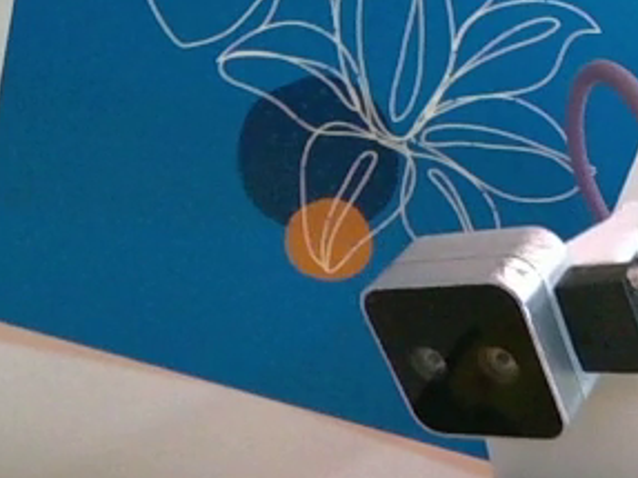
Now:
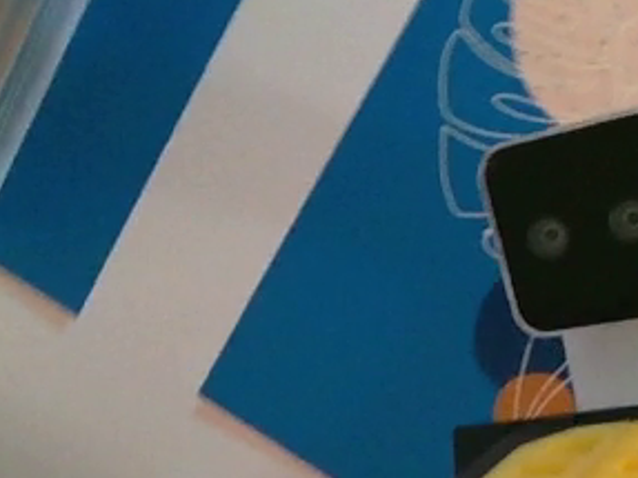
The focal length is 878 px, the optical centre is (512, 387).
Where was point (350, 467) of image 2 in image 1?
[155, 344]
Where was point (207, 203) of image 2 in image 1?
out of view
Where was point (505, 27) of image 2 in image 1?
out of view
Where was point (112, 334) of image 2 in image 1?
out of view
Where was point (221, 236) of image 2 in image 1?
out of view
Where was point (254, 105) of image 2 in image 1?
out of view
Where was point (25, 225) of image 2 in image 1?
out of view
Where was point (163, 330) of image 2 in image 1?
out of view
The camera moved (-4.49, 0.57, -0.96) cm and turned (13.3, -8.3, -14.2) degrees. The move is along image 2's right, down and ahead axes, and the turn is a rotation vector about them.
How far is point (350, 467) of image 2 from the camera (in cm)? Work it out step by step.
Match in image 1: (155, 344)
Lens distortion: small
With the camera's turn undone = (155, 344) rotated by (-13.3, 8.3, 14.2) degrees = (289, 477)
Shift in x = 289 - 350 = -61 px
Pixels from centre = 289 - 512 = -223 px
Depth = (focal length · move right - pixels from centre · move ahead) / shift = (878 · (-4.49) - (-223) · (-0.96)) / (-61) = (-3942.22 - 214.08) / (-61) = -4156.3 / (-61) = 68.1 cm
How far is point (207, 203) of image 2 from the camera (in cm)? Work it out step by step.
Match in image 1: out of view, so can't triangulate
Depth by eye ≈ 65.3 cm
